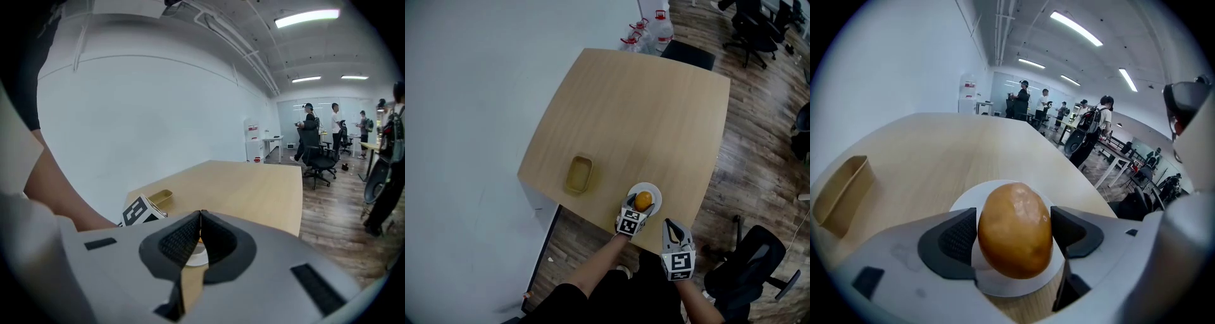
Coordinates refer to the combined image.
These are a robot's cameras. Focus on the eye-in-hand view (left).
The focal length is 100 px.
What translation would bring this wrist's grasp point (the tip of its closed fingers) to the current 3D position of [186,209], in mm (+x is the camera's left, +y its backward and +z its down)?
(63, -304, 160)

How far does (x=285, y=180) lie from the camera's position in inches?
17.32

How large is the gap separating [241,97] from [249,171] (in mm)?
1891

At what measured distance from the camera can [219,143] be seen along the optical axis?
1360 mm

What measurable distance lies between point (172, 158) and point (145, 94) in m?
0.666

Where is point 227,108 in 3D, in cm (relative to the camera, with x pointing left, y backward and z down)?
(-42.2, -143.5, -91.4)

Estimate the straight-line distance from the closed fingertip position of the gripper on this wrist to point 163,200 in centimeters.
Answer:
39.2

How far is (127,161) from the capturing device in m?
0.675

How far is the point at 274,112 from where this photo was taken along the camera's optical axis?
354.7 centimetres

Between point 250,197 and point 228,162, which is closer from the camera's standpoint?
point 250,197

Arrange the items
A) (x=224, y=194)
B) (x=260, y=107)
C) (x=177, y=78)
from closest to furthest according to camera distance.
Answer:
(x=224, y=194) < (x=177, y=78) < (x=260, y=107)

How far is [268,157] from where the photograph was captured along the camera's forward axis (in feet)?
9.646

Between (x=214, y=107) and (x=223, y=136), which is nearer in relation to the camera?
(x=214, y=107)

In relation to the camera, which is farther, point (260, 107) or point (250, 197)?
point (260, 107)

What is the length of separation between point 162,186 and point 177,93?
3.145ft

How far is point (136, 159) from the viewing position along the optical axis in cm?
72.2

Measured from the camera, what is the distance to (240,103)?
169.9 cm

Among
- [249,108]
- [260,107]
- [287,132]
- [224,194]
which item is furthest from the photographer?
[287,132]

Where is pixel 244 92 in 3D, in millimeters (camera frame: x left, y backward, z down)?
(-1009, -1827, -1658)

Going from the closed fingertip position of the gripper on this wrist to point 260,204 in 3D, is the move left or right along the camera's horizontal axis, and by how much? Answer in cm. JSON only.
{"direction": "right", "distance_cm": 24.9}

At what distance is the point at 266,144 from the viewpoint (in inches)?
112.12

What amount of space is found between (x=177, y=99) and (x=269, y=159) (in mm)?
3126

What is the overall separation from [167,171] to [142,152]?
29.1 cm

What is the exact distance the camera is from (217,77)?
1.242m

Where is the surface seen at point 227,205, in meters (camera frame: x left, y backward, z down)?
(-0.111, -0.391, 0.184)

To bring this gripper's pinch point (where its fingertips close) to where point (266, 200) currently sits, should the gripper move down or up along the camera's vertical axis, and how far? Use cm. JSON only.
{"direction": "down", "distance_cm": 10.9}

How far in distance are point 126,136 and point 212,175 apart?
77.5 cm
